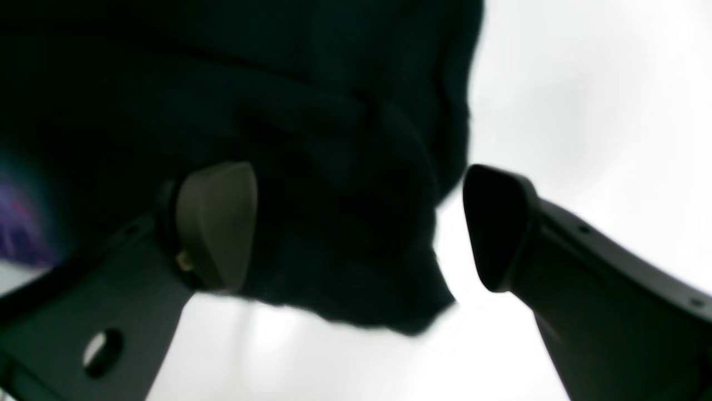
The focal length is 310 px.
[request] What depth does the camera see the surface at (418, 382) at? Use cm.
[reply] about 21.0 cm
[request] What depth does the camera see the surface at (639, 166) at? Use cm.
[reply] about 20.5 cm
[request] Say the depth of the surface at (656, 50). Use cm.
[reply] about 19.7 cm
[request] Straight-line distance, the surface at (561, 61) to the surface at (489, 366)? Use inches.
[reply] about 8.3 in
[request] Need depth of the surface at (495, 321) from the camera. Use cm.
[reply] about 20.9 cm
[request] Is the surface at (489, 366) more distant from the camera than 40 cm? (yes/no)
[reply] no
